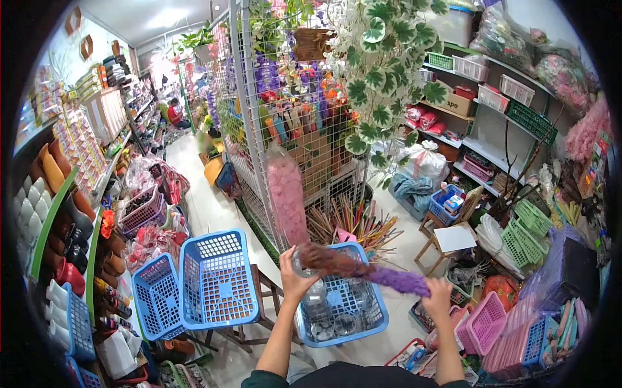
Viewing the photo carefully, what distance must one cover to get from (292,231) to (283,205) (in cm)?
16.6

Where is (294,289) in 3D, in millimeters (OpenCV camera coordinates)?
(-51, 239, 443)

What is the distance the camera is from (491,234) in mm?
1044

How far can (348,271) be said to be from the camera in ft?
1.456

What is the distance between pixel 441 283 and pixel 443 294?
3.9 centimetres

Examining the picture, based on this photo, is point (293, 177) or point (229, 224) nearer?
point (293, 177)

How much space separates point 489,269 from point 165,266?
7.609 feet

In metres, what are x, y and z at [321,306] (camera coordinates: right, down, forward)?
(0.022, 0.444, 0.677)

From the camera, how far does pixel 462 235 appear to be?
1.220 m

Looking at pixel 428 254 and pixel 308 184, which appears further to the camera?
pixel 428 254

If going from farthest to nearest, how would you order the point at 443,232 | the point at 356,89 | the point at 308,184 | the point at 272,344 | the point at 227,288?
the point at 443,232, the point at 308,184, the point at 227,288, the point at 356,89, the point at 272,344

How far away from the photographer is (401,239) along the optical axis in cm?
176.4

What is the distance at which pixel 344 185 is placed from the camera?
4.472 ft

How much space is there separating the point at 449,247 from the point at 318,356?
1.238 meters

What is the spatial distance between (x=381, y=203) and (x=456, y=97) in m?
1.433

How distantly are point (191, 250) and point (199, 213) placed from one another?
1464 millimetres

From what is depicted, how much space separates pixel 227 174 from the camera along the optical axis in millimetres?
1620

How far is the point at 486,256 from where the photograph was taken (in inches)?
46.79

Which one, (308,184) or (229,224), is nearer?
(308,184)

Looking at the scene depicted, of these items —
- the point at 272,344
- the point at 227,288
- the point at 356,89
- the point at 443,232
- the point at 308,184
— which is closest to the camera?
the point at 272,344

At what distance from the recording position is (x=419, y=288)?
1.295 ft

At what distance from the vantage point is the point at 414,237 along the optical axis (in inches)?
68.93

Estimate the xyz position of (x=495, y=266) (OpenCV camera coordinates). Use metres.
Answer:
(1.446, 0.601, 1.002)
